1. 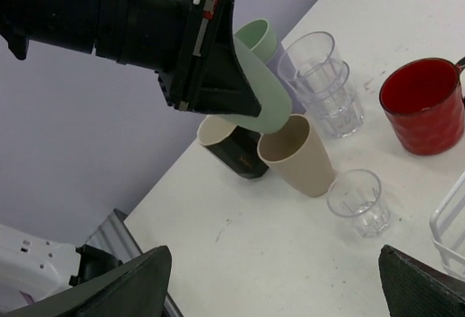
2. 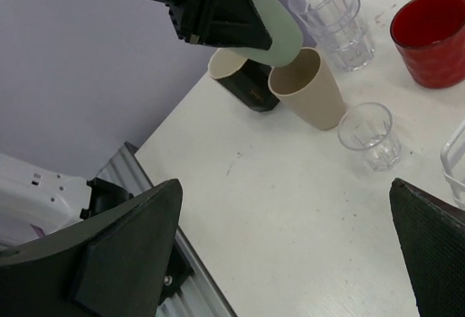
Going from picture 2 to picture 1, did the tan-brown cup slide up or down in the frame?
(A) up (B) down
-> B
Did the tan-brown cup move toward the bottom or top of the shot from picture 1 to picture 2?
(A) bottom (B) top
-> B
